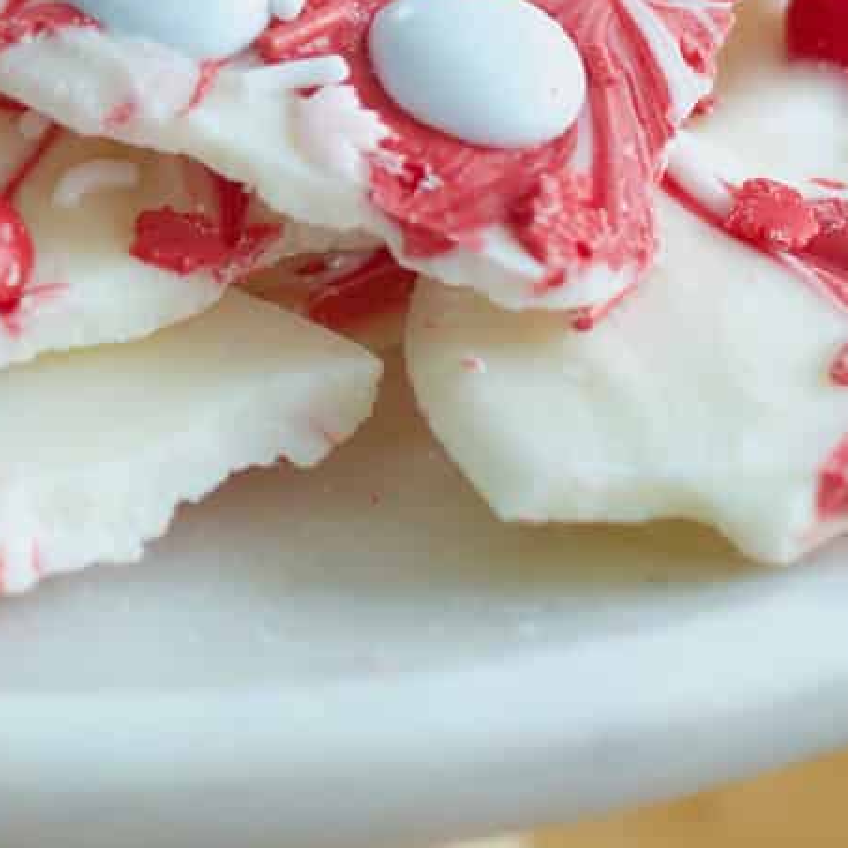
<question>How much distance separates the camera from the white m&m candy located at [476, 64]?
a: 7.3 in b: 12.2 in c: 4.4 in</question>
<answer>b: 12.2 in</answer>
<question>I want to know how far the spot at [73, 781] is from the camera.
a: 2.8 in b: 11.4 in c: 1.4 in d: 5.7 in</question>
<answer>b: 11.4 in</answer>
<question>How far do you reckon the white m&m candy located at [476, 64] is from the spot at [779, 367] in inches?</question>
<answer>1.0 in</answer>
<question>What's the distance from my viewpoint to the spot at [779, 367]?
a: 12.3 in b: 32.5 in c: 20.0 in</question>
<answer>a: 12.3 in</answer>
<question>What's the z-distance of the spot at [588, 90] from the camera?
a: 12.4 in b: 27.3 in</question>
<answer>a: 12.4 in</answer>
